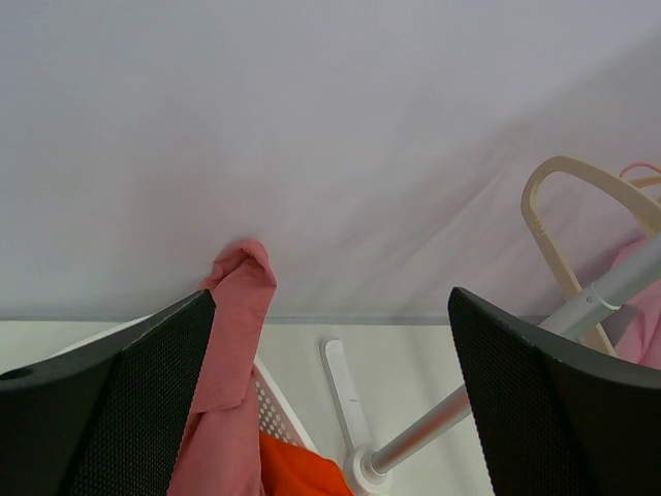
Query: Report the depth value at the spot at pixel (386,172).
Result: 0.470 meters
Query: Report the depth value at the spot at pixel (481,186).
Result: 0.516 meters
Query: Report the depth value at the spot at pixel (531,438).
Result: 0.090 meters
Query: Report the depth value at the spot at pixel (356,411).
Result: 0.551 meters
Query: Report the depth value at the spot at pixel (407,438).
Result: 0.423 meters
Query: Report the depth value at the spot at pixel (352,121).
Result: 0.413 meters
